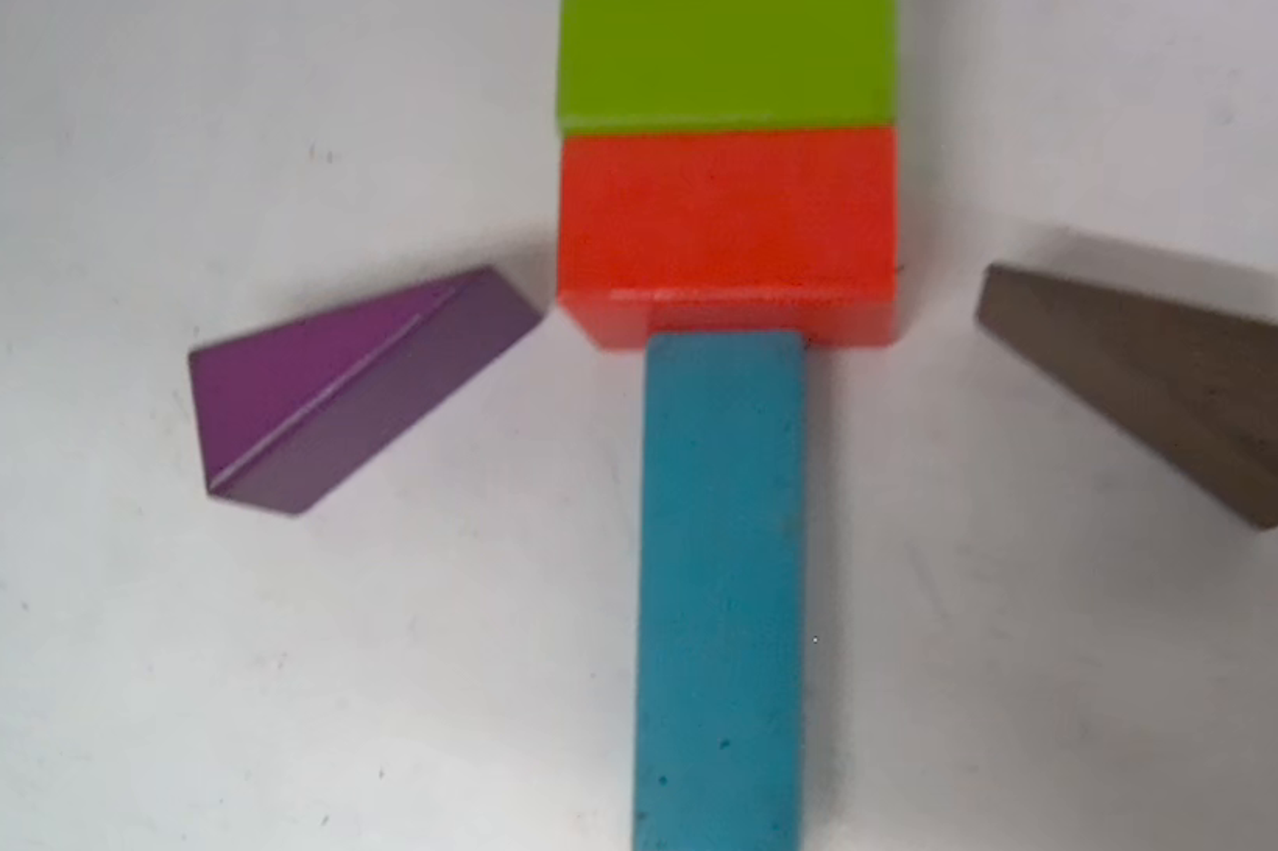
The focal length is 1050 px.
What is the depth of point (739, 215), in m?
0.185
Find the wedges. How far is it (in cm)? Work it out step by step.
Position in the image: (379, 393)
Opposite edges: (198, 446), (509, 350)
Span in pixels = √((509 − 198)² + (446 − 350)²) = 325 px
Real span ≈ 5.9 cm
Distance from the camera = focal length × real span ÷ span in pixels = 1050 × 5.9 ÷ 325 = 19.1 cm
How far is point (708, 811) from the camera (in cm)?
18.6
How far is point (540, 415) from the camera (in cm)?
21.4
